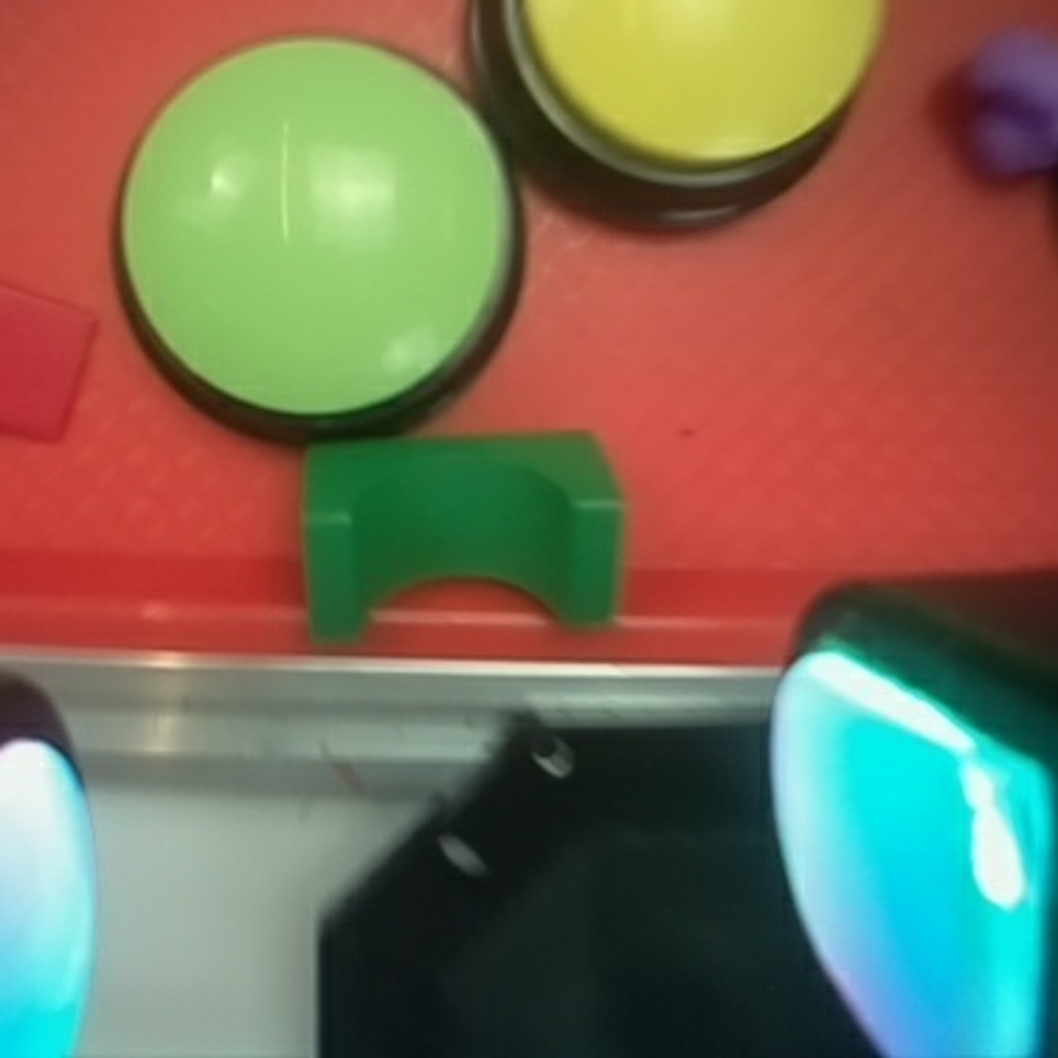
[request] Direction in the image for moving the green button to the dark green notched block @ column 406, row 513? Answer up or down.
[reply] Down
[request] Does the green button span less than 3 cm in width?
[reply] No
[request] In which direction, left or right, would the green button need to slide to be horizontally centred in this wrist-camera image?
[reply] Right
